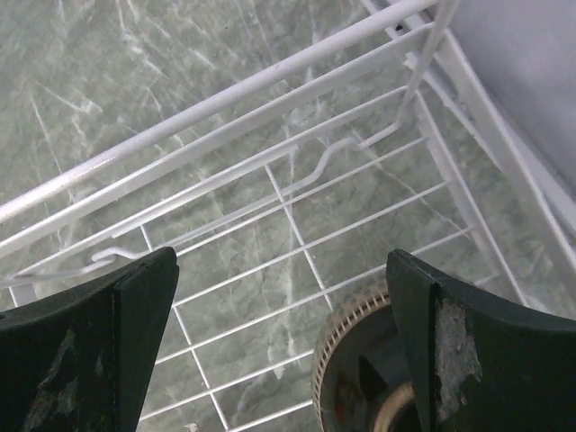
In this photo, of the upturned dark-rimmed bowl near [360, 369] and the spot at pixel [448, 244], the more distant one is the spot at pixel [448, 244].
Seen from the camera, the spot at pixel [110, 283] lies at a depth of 9.8 cm.
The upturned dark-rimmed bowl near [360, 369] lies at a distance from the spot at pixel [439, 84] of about 18.3 cm.
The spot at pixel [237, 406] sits 24.5 cm from the camera.
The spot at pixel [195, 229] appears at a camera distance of 25.3 cm.
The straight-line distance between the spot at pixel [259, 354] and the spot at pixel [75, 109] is 23.2 cm.
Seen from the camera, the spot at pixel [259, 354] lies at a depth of 24.3 cm.
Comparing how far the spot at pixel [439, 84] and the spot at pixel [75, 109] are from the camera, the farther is the spot at pixel [75, 109].
